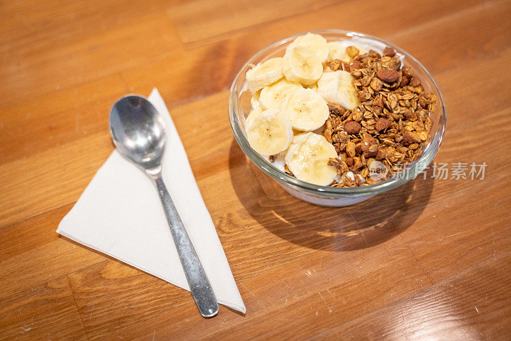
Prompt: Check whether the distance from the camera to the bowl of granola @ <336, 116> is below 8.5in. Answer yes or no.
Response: No

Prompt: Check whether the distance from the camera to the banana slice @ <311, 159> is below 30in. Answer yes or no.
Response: Yes

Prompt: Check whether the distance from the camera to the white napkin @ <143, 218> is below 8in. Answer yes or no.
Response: No

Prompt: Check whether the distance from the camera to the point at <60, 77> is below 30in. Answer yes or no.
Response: Yes

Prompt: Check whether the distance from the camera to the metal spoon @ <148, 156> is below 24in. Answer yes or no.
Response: Yes

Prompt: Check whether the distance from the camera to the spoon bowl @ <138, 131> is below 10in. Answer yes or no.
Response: No

